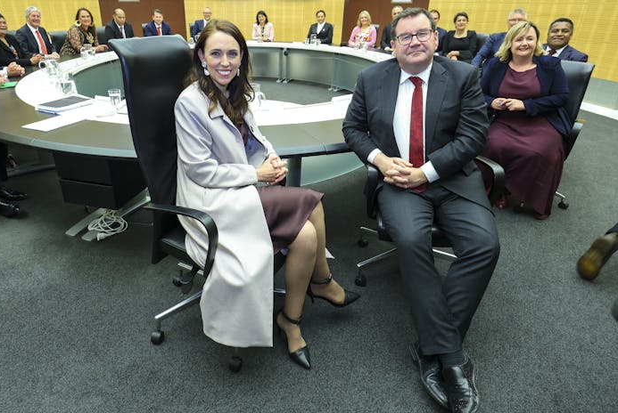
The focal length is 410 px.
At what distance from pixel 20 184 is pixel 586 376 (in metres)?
3.73

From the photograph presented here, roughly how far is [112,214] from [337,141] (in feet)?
5.17

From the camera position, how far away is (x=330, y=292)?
71.1 inches

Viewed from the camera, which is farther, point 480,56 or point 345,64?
point 345,64

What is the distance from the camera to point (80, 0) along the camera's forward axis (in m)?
9.05

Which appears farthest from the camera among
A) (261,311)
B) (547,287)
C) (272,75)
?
(272,75)

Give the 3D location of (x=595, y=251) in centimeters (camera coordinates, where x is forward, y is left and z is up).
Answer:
(219, -155, -24)

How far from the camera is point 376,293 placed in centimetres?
207

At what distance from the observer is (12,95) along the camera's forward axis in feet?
8.78

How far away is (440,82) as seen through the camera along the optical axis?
180cm

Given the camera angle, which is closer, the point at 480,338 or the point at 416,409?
the point at 416,409

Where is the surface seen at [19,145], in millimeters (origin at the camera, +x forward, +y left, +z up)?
(1927, 1362, 287)

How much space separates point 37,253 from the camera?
7.53 ft

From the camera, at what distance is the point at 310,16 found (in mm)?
9639

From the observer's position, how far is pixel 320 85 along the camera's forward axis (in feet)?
23.8

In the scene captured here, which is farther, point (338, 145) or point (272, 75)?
point (272, 75)

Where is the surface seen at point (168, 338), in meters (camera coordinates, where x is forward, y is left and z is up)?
(1.74, 0.60, -0.57)

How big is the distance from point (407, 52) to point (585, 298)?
1.53 meters

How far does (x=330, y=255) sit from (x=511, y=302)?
0.97 meters

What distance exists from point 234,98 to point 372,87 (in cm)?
65

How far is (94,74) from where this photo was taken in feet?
14.8

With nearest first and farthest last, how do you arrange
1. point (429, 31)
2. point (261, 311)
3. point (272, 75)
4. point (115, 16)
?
point (261, 311), point (429, 31), point (115, 16), point (272, 75)

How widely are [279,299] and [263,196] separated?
0.61 metres
